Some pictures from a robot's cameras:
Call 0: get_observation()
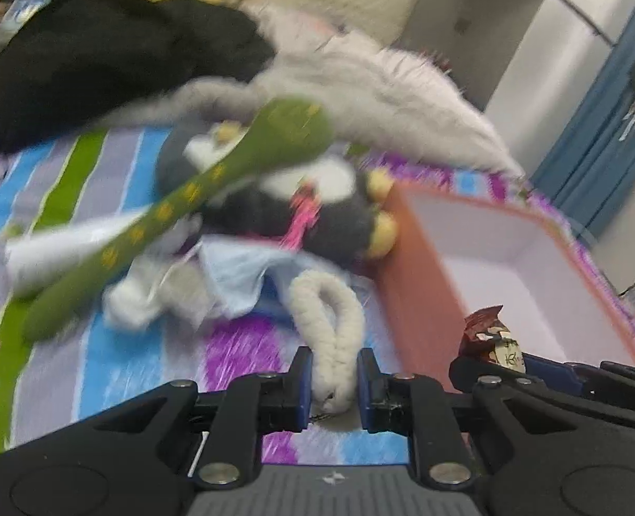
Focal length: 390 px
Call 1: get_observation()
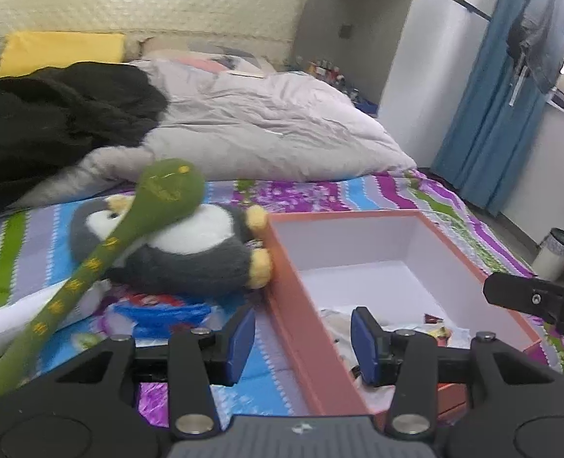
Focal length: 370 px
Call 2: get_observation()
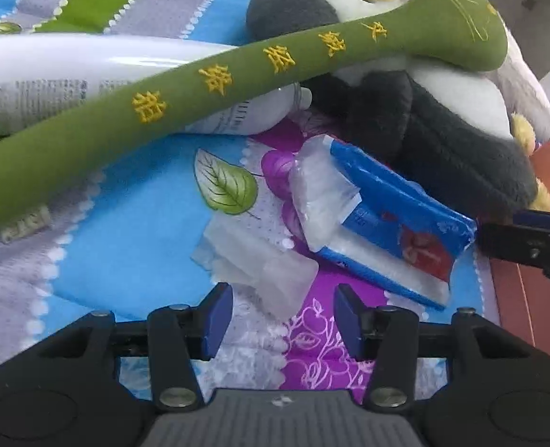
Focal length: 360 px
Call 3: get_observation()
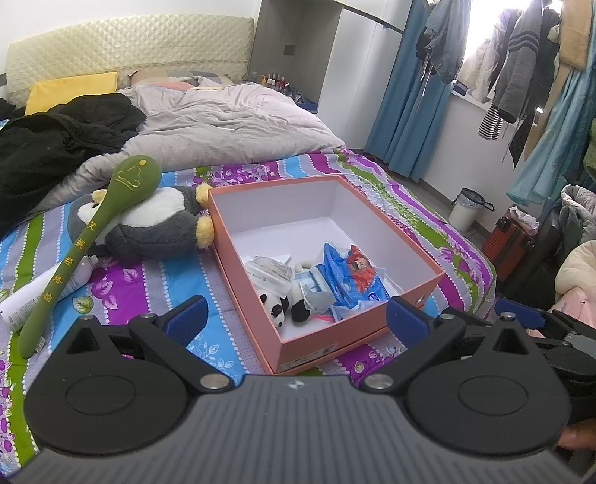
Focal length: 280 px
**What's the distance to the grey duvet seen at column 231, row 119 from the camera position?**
~99.1 cm.

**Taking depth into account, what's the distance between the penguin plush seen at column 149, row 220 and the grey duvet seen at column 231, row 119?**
~69.3 cm.

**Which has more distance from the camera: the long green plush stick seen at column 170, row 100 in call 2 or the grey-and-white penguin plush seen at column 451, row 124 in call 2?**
The grey-and-white penguin plush.

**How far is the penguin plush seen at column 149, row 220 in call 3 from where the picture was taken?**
~43.7 cm.

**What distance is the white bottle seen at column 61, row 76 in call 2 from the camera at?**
~14.6 cm.

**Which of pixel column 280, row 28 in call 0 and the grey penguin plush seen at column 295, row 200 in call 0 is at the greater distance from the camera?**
Pixel column 280, row 28 in call 0.

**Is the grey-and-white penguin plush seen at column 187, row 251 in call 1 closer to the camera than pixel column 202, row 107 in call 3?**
Yes.

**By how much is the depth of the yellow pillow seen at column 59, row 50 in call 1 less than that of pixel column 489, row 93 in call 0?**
49.6 cm.

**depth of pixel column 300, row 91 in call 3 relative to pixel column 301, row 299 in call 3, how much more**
~158.6 cm.

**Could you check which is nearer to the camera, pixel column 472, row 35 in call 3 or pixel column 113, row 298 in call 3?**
Pixel column 113, row 298 in call 3.

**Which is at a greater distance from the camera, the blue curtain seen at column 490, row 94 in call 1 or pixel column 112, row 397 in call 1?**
The blue curtain seen at column 490, row 94 in call 1.

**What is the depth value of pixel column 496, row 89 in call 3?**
~86.9 cm.

